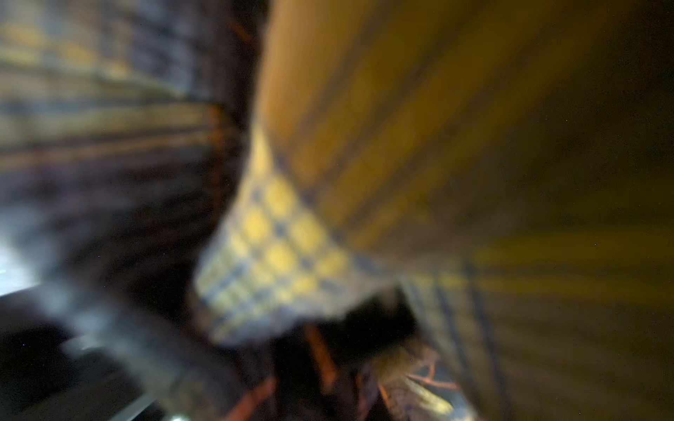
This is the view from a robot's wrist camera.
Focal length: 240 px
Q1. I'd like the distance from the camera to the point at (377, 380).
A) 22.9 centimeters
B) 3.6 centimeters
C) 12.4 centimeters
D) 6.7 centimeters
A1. D

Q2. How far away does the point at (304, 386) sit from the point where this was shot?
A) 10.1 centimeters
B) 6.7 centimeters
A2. B

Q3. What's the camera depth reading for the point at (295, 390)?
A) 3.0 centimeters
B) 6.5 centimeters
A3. B

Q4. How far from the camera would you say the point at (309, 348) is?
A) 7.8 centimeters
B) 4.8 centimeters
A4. A

